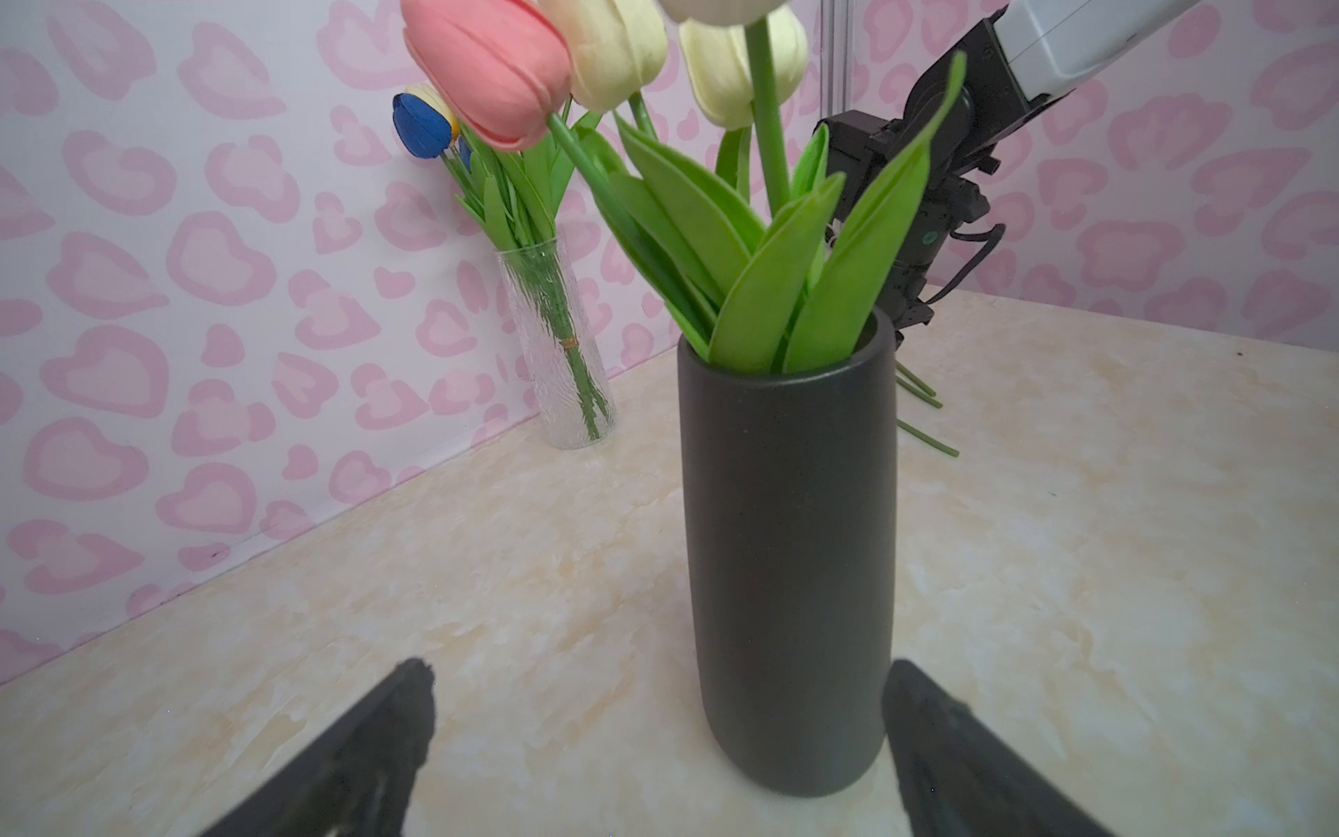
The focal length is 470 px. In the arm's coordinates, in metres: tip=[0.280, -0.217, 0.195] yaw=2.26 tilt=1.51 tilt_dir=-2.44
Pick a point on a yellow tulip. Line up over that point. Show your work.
Yellow tulip: at (616, 36)
Going straight down, the gripper lands: below the picture
Error right in the picture ≈ 0.012 m
Error up in the picture ≈ 0.116 m
Picture right, in the arm's axes = (cos(yaw), sin(yaw)) = (cos(2.26), sin(2.26)) = (-0.636, 0.772)
Picture up, in the arm's axes = (-sin(yaw), cos(yaw)) = (-0.772, -0.636)
Move = error right × picture right + error up × picture up = 0.012 × (-0.636, 0.772) + 0.116 × (-0.772, -0.636) = (-0.097, -0.065) m
Target = tip + move = (0.280, -0.217) + (-0.097, -0.065) = (0.183, -0.282) m
Length of the move = √((-0.097)² + (-0.065)²) = 0.117 m
Lined up to begin with (within 0.02 m)? 0.117 ≥ 0.02, so no
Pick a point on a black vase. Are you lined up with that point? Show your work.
Black vase: at (788, 440)
Going straight down, the gripper lands: below the picture
Error right in the picture ≈ 0.043 m
Error up in the picture ≈ 0.057 m
Picture right, in the arm's axes = (cos(yaw), sin(yaw)) = (cos(2.26), sin(2.26)) = (-0.636, 0.772)
Picture up, in the arm's axes = (-sin(yaw), cos(yaw)) = (-0.772, -0.636)
Move = error right × picture right + error up × picture up = 0.043 × (-0.636, 0.772) + 0.057 × (-0.772, -0.636) = (-0.071, -0.003) m
Target = tip + move = (0.280, -0.217) + (-0.071, -0.003) = (0.209, -0.220) m
Length of the move = √((-0.071)² + (-0.003)²) = 0.071 m
Lined up (within 0.02 m)? 0.071 ≥ 0.02, so no
